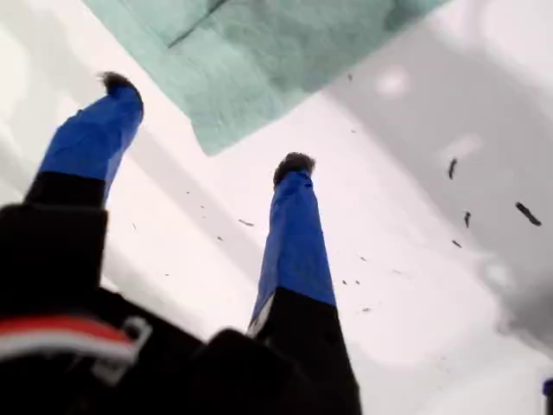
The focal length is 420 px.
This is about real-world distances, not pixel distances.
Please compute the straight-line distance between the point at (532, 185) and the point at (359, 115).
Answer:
approx. 82 millimetres
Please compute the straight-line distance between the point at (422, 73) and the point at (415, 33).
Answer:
approx. 16 millimetres
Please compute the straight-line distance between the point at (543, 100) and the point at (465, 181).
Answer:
approx. 46 millimetres
